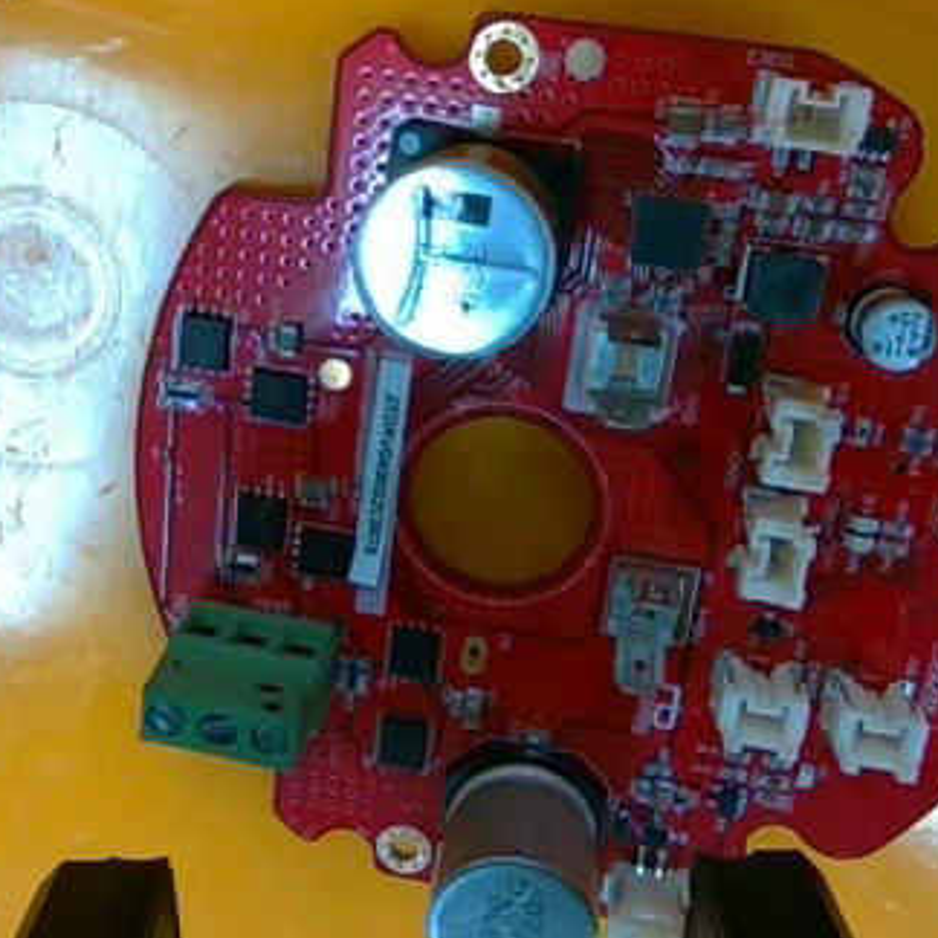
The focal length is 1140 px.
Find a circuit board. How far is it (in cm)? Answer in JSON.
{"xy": [829, 519], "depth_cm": 10.6}
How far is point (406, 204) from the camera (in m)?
0.088
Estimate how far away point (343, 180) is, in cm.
10.5
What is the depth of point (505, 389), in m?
0.108
